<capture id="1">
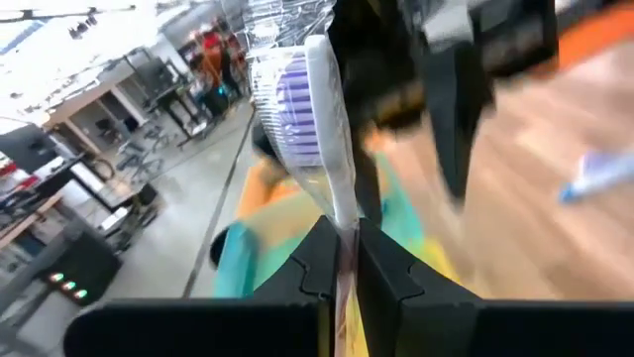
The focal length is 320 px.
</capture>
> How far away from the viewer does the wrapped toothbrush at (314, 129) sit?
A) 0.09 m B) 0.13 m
A) 0.09 m
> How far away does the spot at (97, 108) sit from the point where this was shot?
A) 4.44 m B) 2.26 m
A) 4.44 m
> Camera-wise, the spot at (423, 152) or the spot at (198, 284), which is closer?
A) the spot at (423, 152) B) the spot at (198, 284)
A) the spot at (423, 152)
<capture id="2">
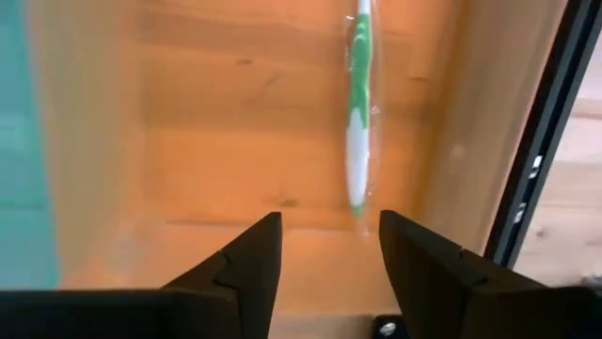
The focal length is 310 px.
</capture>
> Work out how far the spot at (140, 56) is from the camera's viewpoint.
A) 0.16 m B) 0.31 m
A) 0.16 m
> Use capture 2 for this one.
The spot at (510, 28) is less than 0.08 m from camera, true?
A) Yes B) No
B) No
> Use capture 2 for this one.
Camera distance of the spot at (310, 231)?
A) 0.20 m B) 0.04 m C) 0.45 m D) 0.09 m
A) 0.20 m
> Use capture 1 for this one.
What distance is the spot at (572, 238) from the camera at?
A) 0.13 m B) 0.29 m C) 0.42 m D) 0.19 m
B) 0.29 m
